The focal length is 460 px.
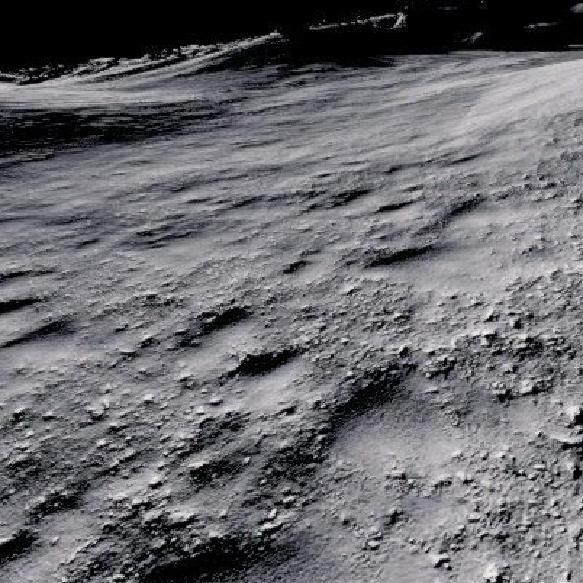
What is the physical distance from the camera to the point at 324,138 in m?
12.8

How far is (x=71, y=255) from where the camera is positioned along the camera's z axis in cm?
776

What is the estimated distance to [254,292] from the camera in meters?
5.76

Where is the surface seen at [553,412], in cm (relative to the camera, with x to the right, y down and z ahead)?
(184, 84, 322)

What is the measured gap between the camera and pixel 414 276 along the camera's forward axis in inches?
209

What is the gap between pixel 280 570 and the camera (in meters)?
2.74

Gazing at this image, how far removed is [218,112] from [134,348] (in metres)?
15.7

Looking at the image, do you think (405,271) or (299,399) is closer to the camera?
(299,399)

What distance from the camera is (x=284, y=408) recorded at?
3875 mm

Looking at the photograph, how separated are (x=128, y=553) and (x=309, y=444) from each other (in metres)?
1.33

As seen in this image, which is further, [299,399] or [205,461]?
[299,399]

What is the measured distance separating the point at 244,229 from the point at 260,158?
4733 millimetres

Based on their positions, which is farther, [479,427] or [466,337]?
[466,337]

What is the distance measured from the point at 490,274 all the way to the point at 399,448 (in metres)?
2.53

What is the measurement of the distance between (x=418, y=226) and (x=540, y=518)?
450 cm

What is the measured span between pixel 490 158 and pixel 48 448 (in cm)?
810

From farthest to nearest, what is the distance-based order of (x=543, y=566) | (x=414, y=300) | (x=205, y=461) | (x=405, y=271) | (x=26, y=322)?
(x=26, y=322) → (x=405, y=271) → (x=414, y=300) → (x=205, y=461) → (x=543, y=566)

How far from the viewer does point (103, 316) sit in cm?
583

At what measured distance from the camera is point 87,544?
3163mm

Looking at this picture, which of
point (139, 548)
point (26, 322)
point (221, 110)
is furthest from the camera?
point (221, 110)

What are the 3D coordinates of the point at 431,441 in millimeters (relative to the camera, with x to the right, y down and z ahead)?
(985, 1038, 3258)

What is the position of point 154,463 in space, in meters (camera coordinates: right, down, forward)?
(-1.03, 1.29, 3.67)

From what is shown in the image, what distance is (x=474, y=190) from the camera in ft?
24.0
